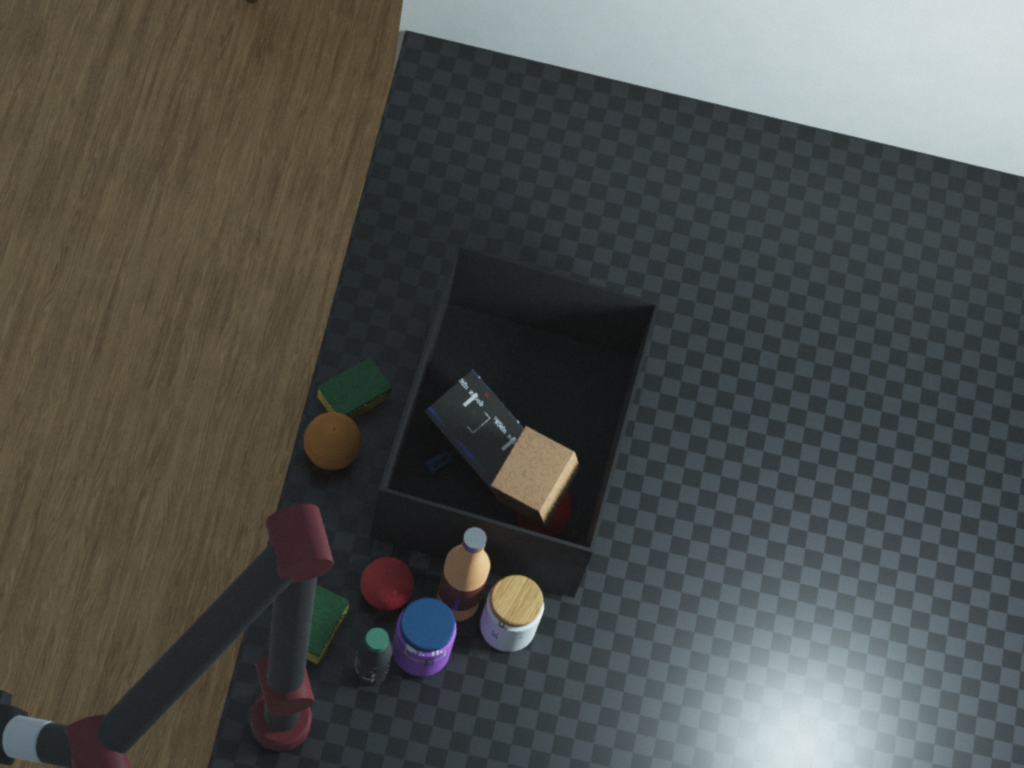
From the sponge at 355,390 to the bottle at 373,657 it is 0.43 m.
In this image, the depth of the box at 535,476 is roughly 3.13 m.
From the viewpoint of this photo, the bottle at 373,657 is 3.06 m away.
Along the camera's viewing axis, the surface at 979,233 is 3.60 m out.
